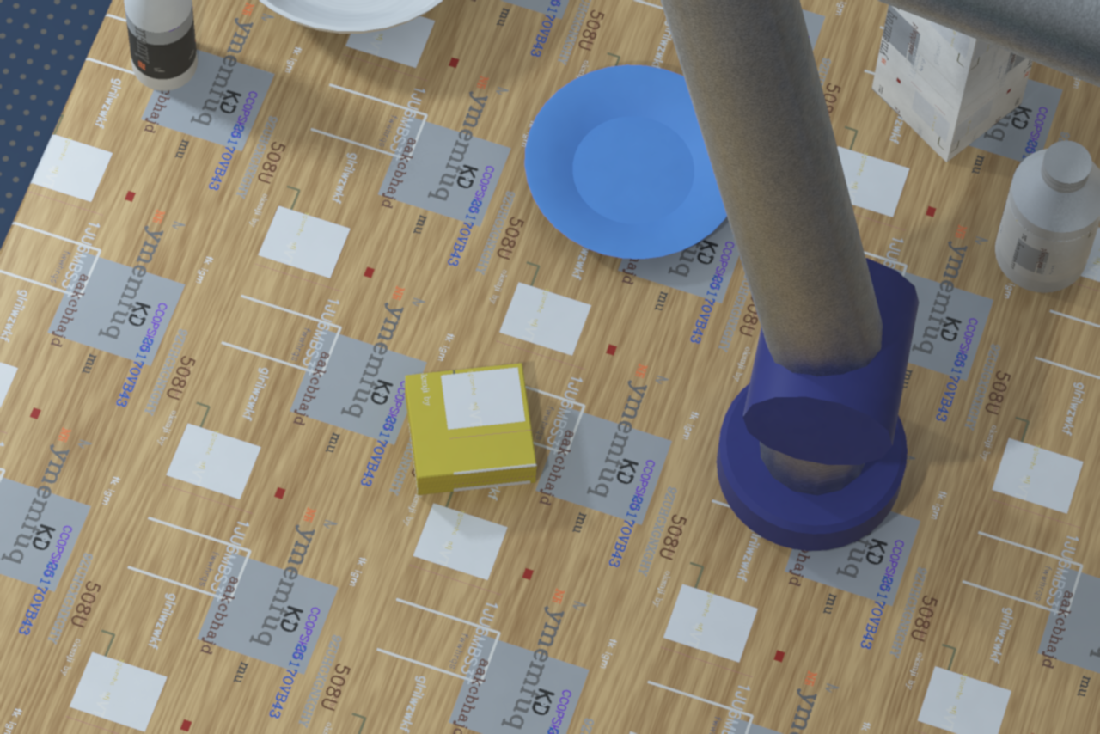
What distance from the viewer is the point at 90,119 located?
274.2 cm

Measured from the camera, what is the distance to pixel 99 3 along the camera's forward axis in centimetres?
366.2

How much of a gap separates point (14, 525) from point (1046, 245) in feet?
2.190

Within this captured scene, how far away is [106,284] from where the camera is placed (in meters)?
2.691

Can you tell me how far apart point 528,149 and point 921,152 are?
0.843ft

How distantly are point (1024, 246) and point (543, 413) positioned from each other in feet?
1.054

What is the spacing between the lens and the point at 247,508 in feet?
8.620

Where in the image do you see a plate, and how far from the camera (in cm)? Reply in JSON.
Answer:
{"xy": [624, 164], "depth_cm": 273.5}

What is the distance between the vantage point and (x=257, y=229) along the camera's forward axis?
2711 mm

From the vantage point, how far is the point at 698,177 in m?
2.730

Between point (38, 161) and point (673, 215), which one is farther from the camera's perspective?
point (38, 161)

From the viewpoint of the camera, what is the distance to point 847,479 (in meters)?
2.598

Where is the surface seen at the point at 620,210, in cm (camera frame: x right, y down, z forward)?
(4.5, -10.1, 272.0)

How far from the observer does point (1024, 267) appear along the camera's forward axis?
2685 mm

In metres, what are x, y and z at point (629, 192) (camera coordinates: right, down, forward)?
(0.051, -0.113, 2.726)

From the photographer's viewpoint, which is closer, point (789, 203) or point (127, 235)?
point (789, 203)

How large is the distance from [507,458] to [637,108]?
27.4cm

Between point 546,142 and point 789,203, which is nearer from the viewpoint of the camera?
point 789,203
